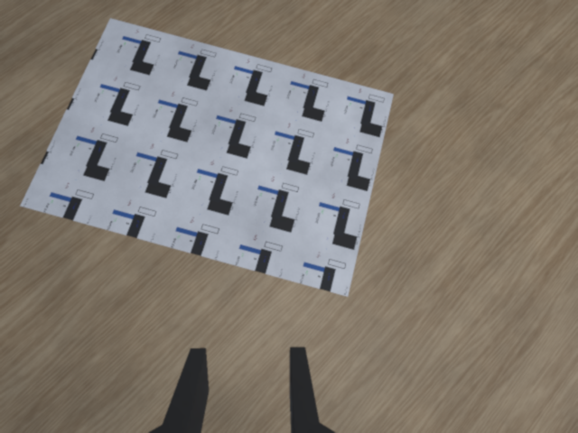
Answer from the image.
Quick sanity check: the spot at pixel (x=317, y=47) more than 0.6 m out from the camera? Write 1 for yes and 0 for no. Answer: 0
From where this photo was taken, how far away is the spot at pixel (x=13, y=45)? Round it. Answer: Depth: 46 cm.
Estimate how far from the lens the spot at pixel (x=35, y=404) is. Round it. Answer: It's 36 cm away.
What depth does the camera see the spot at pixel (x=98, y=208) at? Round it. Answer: 41 cm.
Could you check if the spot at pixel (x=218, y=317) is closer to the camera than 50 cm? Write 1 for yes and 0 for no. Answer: 1
